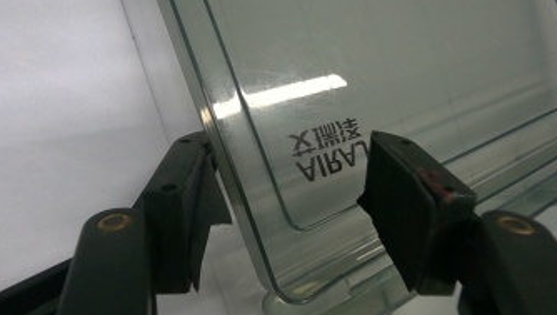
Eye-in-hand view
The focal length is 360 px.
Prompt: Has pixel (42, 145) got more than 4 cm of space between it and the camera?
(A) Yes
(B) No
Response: A

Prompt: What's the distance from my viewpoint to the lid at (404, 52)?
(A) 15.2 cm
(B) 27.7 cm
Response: A

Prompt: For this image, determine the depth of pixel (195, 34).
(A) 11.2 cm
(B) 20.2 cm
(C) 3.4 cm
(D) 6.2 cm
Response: A

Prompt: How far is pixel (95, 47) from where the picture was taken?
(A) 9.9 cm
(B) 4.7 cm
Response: A

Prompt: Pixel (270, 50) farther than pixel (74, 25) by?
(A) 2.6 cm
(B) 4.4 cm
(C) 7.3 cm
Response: A

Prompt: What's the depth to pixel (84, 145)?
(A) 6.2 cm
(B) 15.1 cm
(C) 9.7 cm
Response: C

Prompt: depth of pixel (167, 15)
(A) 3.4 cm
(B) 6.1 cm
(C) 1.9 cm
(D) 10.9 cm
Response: D

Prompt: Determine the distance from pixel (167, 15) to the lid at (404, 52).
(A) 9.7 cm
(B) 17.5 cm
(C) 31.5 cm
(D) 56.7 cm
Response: A

